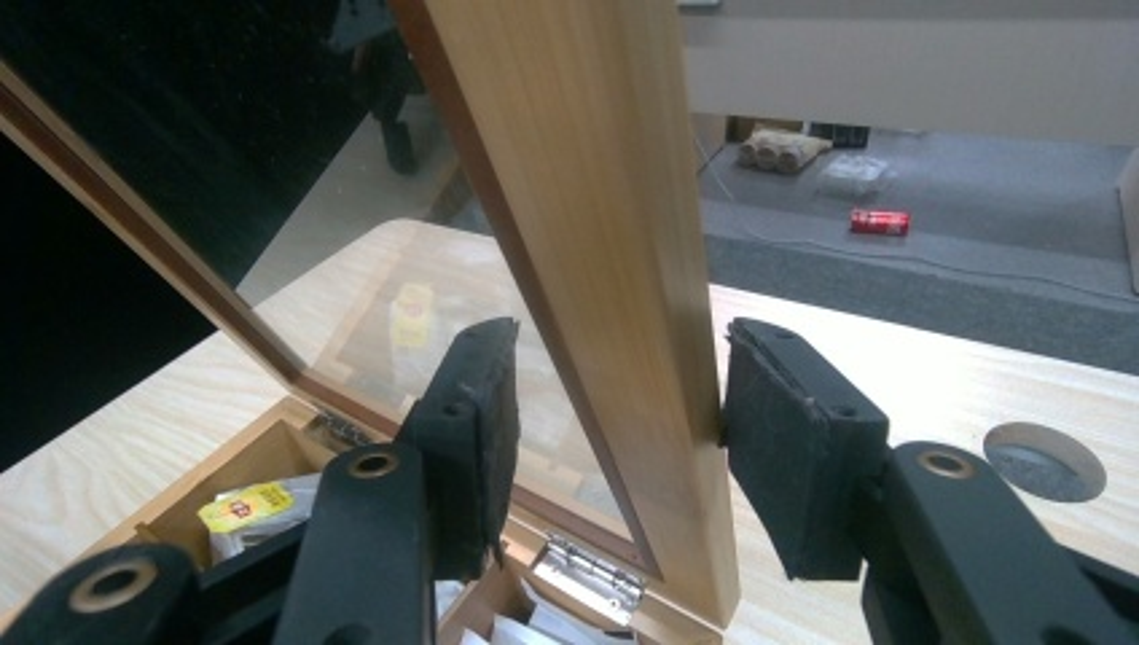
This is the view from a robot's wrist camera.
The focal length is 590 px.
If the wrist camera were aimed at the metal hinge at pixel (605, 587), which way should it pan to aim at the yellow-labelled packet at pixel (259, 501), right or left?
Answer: left
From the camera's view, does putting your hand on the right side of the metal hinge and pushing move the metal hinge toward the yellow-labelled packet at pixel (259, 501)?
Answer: yes
